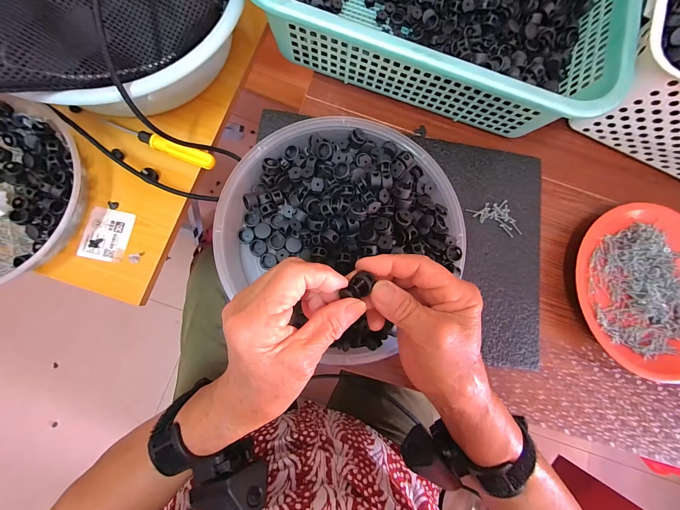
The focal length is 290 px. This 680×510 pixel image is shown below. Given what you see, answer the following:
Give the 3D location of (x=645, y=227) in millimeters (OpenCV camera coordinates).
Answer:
(355, -32, 336)

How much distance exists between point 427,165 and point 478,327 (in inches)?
6.84

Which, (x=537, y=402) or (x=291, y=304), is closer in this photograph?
(x=291, y=304)

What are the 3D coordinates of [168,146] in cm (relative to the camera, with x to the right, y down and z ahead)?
(-20.2, -12.8, 34.1)

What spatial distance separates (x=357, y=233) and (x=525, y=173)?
0.23 meters

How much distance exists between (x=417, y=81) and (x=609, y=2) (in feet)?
0.75

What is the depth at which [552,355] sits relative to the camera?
0.32m

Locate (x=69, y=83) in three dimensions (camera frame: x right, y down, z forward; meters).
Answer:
(-0.236, -0.150, 0.253)

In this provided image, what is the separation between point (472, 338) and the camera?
0.652 ft

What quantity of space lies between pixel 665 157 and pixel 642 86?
125mm

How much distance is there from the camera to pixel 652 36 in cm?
26.9

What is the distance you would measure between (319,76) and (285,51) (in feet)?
0.15

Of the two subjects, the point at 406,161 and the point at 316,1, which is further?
the point at 316,1

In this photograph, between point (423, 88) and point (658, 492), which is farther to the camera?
point (658, 492)

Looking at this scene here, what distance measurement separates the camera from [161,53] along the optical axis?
29.0cm

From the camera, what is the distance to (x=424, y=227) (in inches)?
11.06

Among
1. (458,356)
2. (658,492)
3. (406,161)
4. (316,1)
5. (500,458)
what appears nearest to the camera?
(458,356)

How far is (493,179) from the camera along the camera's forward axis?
1.119ft

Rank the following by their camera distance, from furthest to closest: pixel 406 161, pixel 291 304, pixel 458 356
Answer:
pixel 406 161 > pixel 458 356 > pixel 291 304

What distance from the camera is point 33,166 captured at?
0.32m

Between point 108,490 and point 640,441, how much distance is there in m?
0.51

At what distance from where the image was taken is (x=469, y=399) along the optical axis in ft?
0.65

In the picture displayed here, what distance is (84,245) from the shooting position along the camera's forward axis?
0.33 metres
